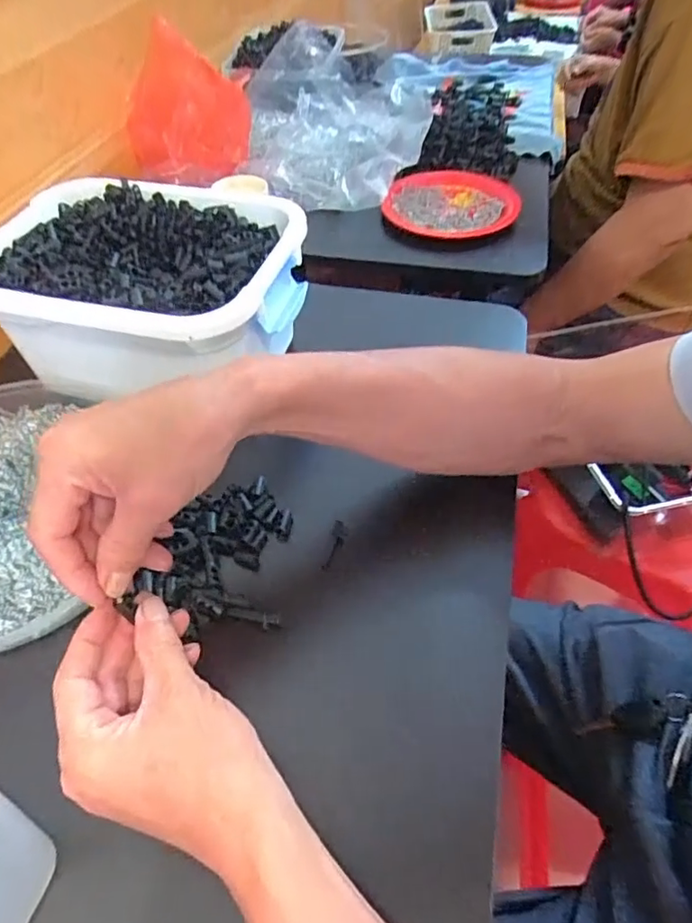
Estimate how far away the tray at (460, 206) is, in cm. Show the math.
Endpoints: (381, 205), (522, 205)
Real size ≈ 17.7 cm
Size in the image = 522 − 381 = 141 px
Focal length ≈ 560 px
Depth = focal length × real size / size in the image = 560 × 17.7 / 141 = 70.3 cm
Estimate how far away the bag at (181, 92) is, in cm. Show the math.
Endpoints: (164, 19), (164, 181)
Real size ≈ 18.8 cm
Size in the image = 181 − 19 = 162 px
Depth = focal length × real size / size in the image = 560 × 18.8 / 162 = 65.0 cm
